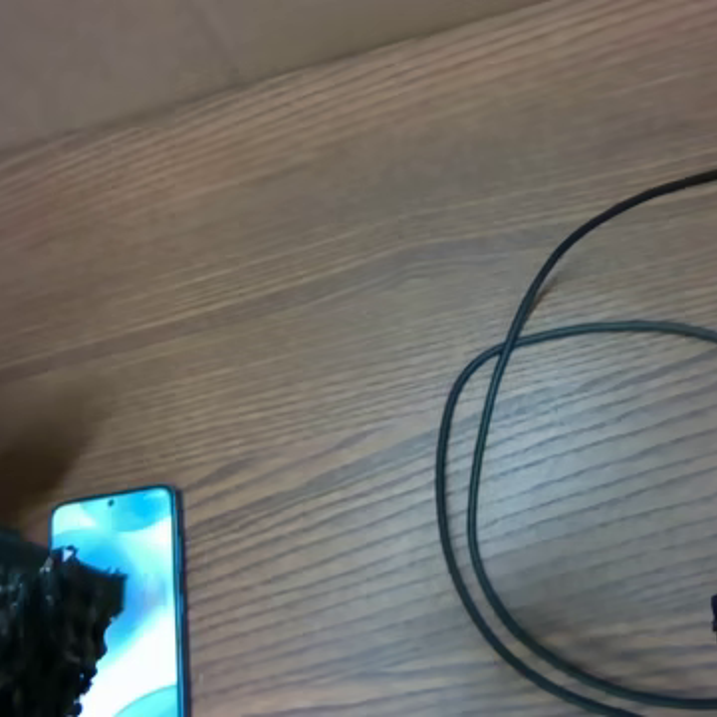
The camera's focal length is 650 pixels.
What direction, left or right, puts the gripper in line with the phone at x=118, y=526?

Left.

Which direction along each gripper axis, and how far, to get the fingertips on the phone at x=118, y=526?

169 millimeters to the left, 159 millimeters down and 208 millimeters forward.

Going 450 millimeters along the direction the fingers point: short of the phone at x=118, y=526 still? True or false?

False.

